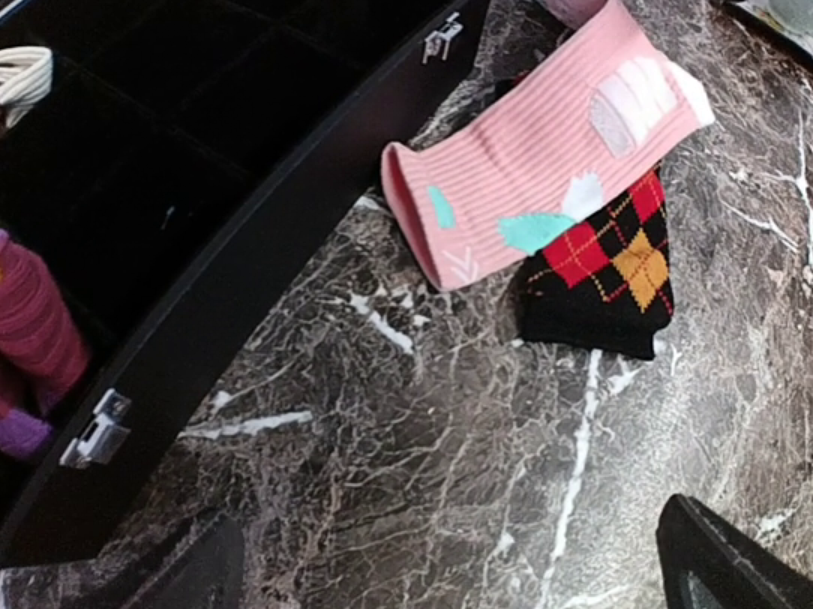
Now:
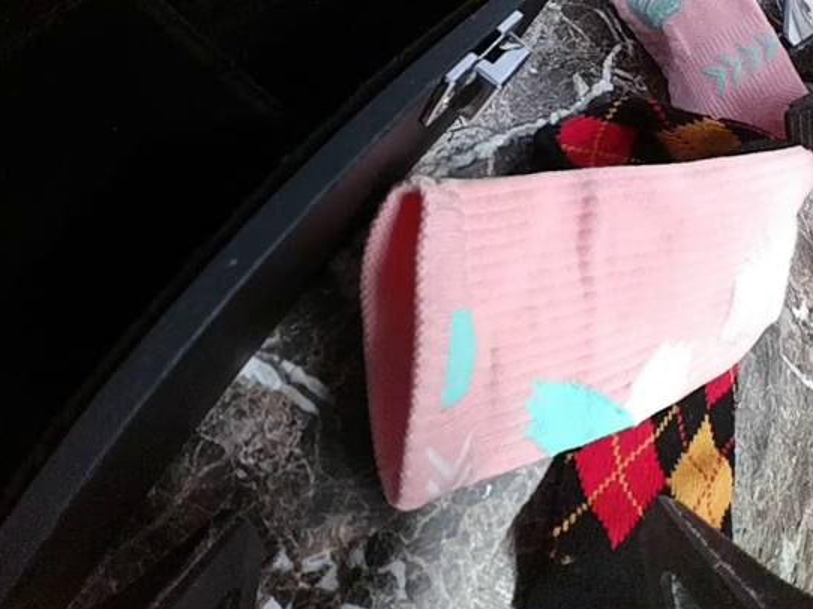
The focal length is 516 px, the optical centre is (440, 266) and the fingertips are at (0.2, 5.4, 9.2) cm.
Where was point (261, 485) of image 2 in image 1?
[369, 253]
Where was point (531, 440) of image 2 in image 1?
[510, 246]
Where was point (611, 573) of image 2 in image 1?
[573, 300]
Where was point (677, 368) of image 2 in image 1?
[592, 187]
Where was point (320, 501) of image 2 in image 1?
[401, 260]
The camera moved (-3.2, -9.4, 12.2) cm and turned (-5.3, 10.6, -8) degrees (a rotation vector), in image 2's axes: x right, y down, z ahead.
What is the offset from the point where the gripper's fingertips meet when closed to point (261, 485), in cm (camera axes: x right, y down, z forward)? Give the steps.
Match in image 1: (369, 253)
Lens distortion: noticeable, but triangulation still works here
With the camera's turn undone = (369, 253) rotated by (5.3, -10.6, 8) degrees = (273, 186)
Disparity in y = 186 - 485 = -299 px
Pixels from centre = 186 - 266 = -80 px
Depth = (focal length * move down - pixels from centre * move ahead) / disparity = (516 * (-9.4) - (-80) * 12.2) / (-299) = (-4850.4 - (-976)) / (-299) = -3874.4 / (-299) = 13.0 cm
Right of the camera ≈ -5.0 cm
Down from the camera ≈ 6.1 cm
From the fingertips = (right, down, depth) - fingertips = (-5.0, 6.1, 13.0) - (0.2, 5.4, 9.2) = (-5.2, 0.7, 3.8) cm
Between the fingers? no
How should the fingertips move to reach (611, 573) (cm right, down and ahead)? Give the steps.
Match in image 1: (573, 300)
Lens distortion: too large to triangulate
Depth by eye ≈ 12.9 cm
Right of the camera ≈ 5.1 cm
Down from the camera ≈ 9.1 cm
From the fingertips = (right, down, depth) - fingertips = (5.1, 9.1, 12.9) - (0.2, 5.4, 9.2) = (4.9, 3.7, 3.7) cm
Between the fingers? no
